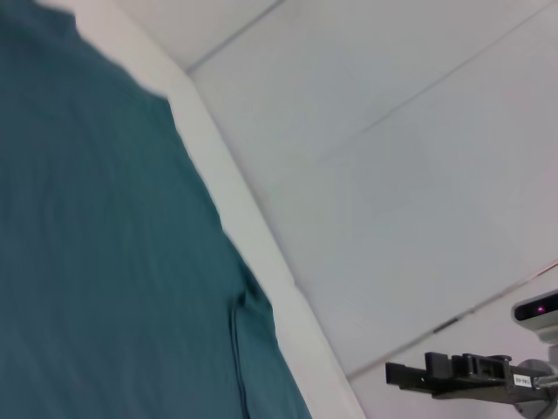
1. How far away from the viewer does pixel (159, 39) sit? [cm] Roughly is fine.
108 cm
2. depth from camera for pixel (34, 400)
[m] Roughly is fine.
0.26 m
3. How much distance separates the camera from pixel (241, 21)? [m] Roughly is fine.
1.14 m
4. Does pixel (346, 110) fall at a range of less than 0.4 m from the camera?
No
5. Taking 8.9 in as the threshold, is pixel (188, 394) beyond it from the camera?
Yes
